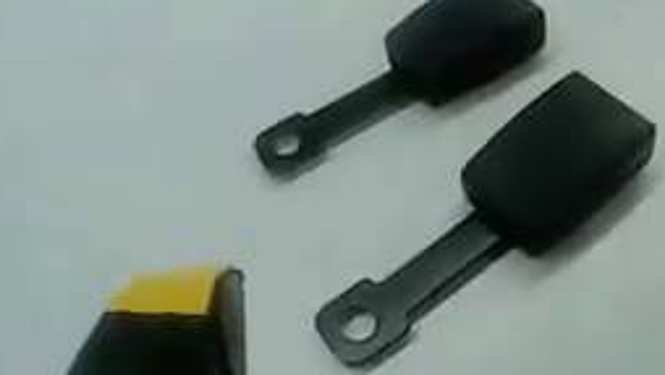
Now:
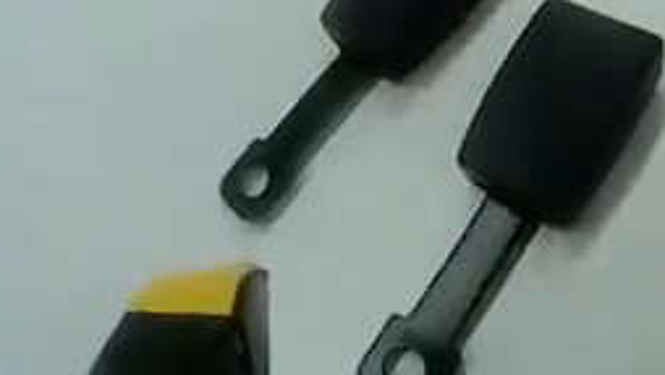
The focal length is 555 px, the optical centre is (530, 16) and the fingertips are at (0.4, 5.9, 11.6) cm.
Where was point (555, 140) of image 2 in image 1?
[546, 179]
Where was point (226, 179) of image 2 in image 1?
[262, 136]
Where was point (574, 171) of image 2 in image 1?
[554, 212]
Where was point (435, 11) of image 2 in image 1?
[481, 60]
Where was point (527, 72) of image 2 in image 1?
[537, 122]
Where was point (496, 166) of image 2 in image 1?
[490, 188]
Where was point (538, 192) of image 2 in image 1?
[518, 220]
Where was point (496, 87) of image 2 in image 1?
[509, 128]
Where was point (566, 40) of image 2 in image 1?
[577, 107]
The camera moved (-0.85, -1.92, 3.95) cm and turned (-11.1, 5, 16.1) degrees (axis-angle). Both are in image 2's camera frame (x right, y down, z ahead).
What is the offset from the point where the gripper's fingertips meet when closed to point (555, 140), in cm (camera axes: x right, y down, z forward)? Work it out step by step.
Same point in image 1: (546, 179)
Lens distortion: small
Corrected for the turn = (546, 179) rotated by (11.1, -5, -16.1) degrees = (527, 65)
Shift in y = 65 - 140 = -75 px
Pixels from centre = 65 - 16 = 49 px
Depth = (focal length * move down - pixels from centre * move ahead) / shift = (555 * (-1.92) - 49 * 3.95) / (-75) = (-1065.6 - 193.55) / (-75) = -1259.15 / (-75) = 16.8 cm
Right of the camera = (x - centre x) * depth / focal length = (555 - 530) * 16.8 / 555 = 0.8 cm
Down from the camera = (y - centre y) * depth / focal length = (140 - 16) * 16.8 / 555 = 3.8 cm
Offset = (right, down, depth) - fingertips = (0.8, 3.8, 16.8) - (0.4, 5.9, 11.6) = (0.4, -2.1, 5.2) cm
Would closing now pinch that exact spot? no
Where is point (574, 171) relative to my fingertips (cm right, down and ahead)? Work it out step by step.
Same point in image 1: (554, 212)
Lens distortion: small
Corrected for the turn = (554, 212) rotated by (11.1, -5, -16.1) degrees = (542, 91)
Shift in y = 91 - 171 = -80 px
Pixels from centre = 91 - 16 = 75 px
Depth = (focal length * move down - pixels from centre * move ahead) / shift = (555 * (-1.92) - 75 * 3.95) / (-80) = (-1065.6 - 296.25) / (-80) = -1361.85 / (-80) = 17.0 cm
Right of the camera = (x - centre x) * depth / focal length = (574 - 530) * 17.0 / 555 = 1.3 cm
Down from the camera = (y - centre y) * depth / focal length = (171 - 16) * 17.0 / 555 = 4.7 cm
Offset = (right, down, depth) - fingertips = (1.3, 4.7, 17.0) - (0.4, 5.9, 11.6) = (0.9, -1.2, 5.4) cm
Would closing now pinch that exact spot? no
